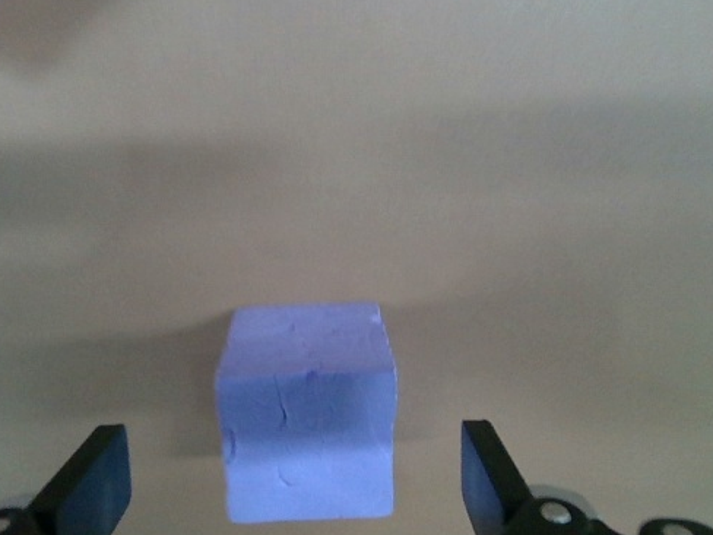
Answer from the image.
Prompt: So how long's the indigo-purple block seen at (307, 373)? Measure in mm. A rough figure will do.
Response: 78

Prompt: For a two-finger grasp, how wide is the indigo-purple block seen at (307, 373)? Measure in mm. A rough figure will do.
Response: 55

